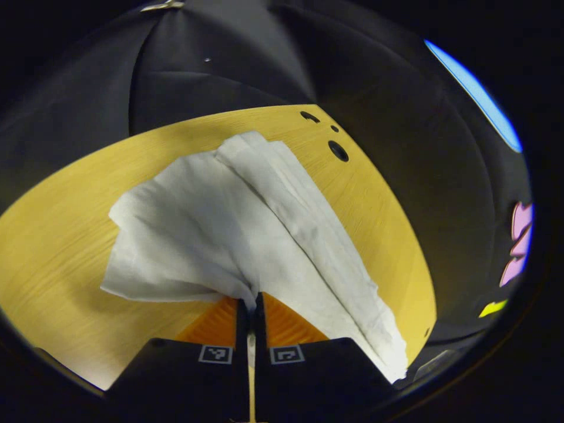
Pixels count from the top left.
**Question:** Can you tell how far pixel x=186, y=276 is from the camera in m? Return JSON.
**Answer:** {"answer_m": 0.106}

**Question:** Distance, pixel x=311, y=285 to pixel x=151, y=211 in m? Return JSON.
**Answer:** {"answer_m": 0.161}

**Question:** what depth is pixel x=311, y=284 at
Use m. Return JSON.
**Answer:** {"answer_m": 0.175}

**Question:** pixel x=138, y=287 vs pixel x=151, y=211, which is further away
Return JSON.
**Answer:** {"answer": "pixel x=151, y=211"}

